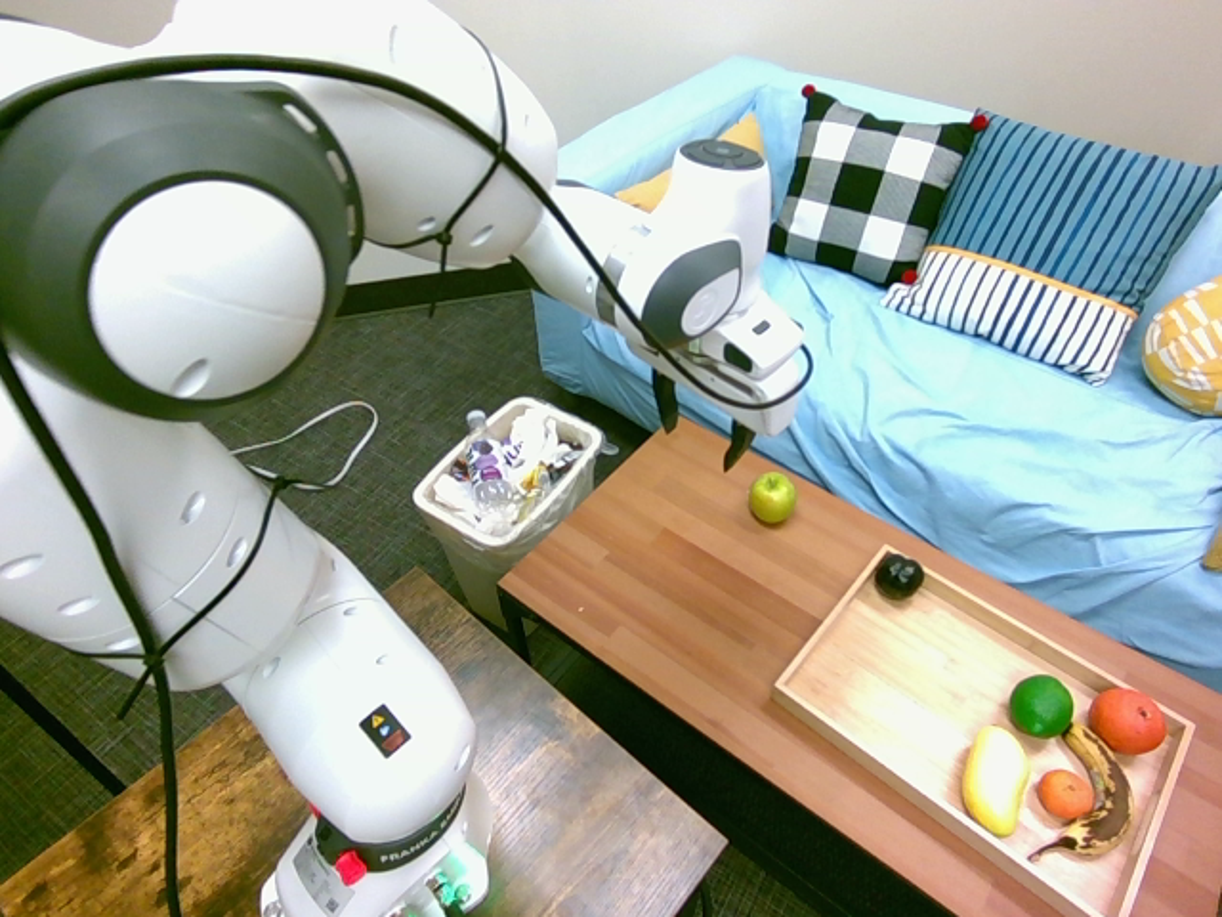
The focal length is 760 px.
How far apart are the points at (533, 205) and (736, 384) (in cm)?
37.9
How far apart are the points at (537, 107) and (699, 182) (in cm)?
23.8
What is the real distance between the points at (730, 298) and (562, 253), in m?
0.143
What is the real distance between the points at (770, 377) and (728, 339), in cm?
5.3
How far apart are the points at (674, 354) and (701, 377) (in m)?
0.038
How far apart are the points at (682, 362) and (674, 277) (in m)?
0.212
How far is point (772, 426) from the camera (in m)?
0.731
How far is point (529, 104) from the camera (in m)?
0.377
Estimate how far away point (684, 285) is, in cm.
57.5
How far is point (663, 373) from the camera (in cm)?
82.9
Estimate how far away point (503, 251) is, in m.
0.419
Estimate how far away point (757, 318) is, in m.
0.695
